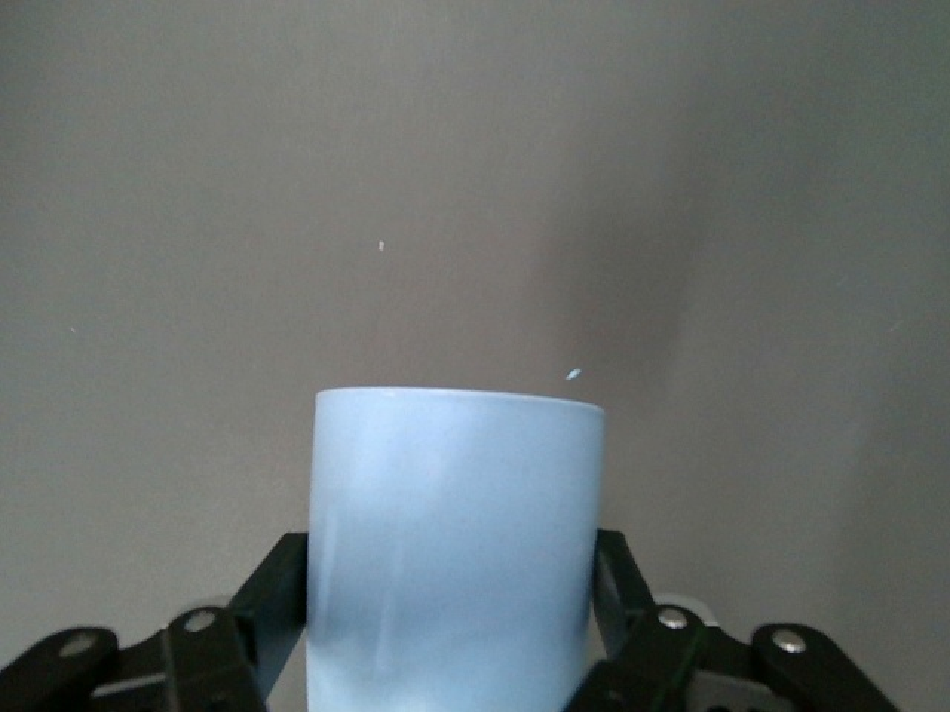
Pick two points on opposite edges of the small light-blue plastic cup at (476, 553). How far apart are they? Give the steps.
Real size ≈ 6.7 cm
Edges: (309, 547), (590, 558)
Size in the image = √((590 - 309)² + (558 - 547)²) = 281 px
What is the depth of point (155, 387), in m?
0.375
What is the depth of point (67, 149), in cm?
36.5
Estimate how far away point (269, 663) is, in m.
0.124
